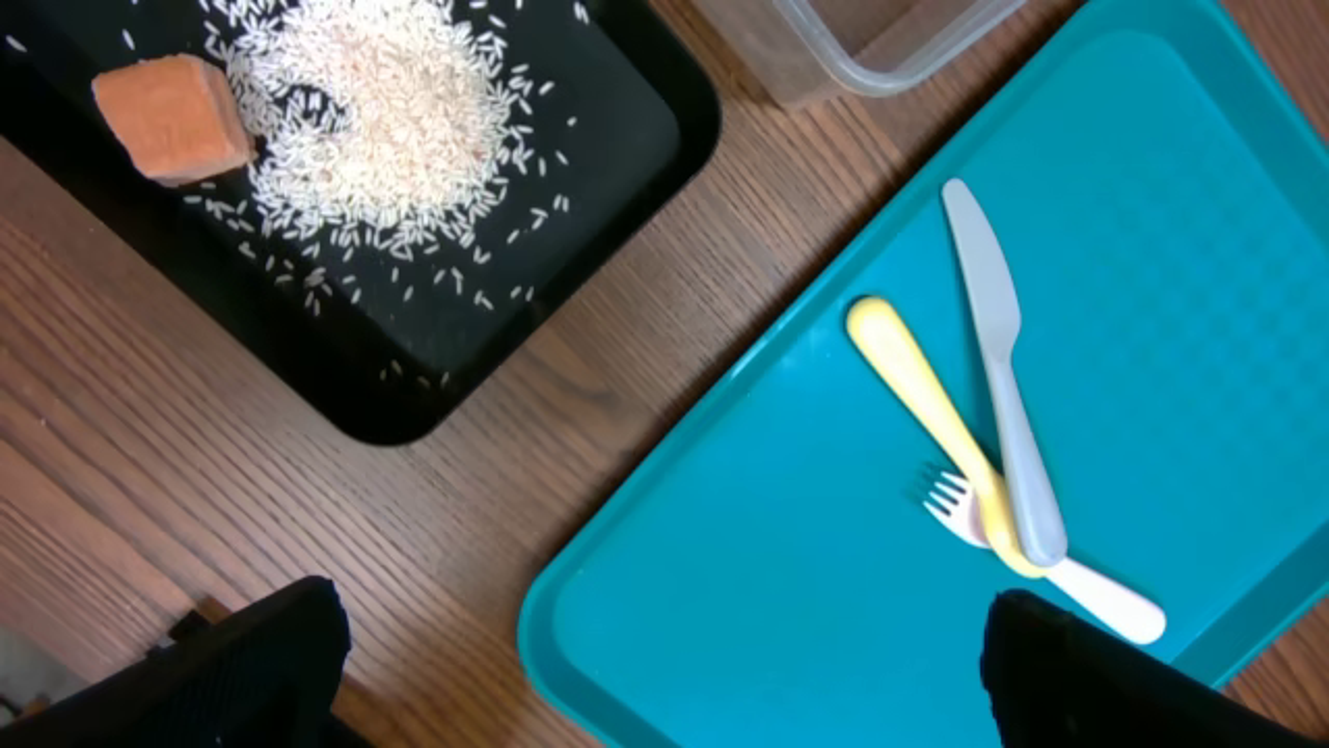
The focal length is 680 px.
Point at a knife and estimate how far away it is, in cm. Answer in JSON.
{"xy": [989, 287], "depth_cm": 29.7}
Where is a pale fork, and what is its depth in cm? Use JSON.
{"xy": [1124, 609], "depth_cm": 33.5}
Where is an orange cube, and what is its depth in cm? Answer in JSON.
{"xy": [163, 96], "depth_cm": 23.3}
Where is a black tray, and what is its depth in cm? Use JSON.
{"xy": [634, 90], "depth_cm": 27.1}
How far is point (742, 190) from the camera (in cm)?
28.5
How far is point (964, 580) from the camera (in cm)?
33.0
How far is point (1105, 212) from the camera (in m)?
0.299
